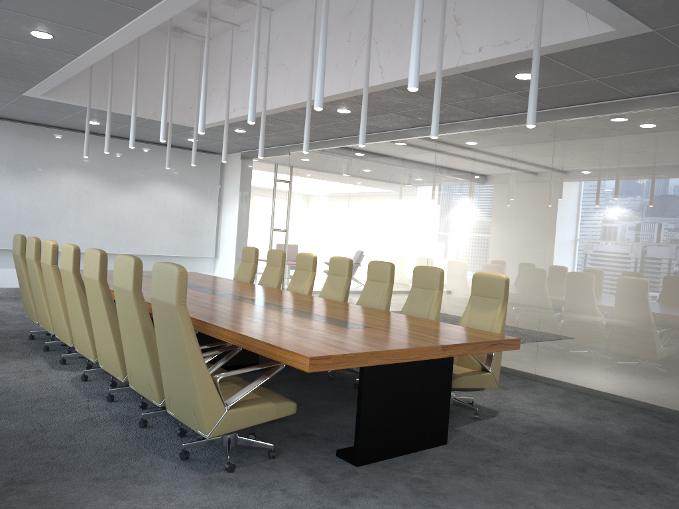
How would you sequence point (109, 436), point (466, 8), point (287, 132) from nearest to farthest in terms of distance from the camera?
point (109, 436), point (466, 8), point (287, 132)

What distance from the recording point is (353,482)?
3997mm

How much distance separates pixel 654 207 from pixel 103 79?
825 centimetres

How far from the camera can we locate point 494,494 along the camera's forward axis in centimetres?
397

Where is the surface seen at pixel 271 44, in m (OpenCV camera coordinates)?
(-1.02, -3.15, 8.79)

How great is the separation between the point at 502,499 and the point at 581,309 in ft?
12.7

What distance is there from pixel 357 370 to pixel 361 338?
249 cm

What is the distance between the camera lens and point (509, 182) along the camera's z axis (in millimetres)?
8012

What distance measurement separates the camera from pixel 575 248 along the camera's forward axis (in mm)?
7241

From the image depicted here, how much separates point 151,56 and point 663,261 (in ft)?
27.5

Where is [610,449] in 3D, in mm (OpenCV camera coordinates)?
(2346, 1686, 5093)

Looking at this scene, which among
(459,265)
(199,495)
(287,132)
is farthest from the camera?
(287,132)

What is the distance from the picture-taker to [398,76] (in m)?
6.67

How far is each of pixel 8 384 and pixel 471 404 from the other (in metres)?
4.61

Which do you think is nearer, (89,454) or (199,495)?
(199,495)

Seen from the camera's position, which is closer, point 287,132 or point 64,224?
point 287,132

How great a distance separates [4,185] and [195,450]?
30.4 feet

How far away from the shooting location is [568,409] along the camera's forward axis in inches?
248

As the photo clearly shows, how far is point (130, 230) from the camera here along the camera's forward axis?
12979 millimetres

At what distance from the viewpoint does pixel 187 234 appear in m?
13.8

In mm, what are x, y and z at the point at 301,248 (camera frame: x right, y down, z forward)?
(-759, -125, 11709)

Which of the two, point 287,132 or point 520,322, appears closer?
point 520,322

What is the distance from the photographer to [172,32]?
386 inches
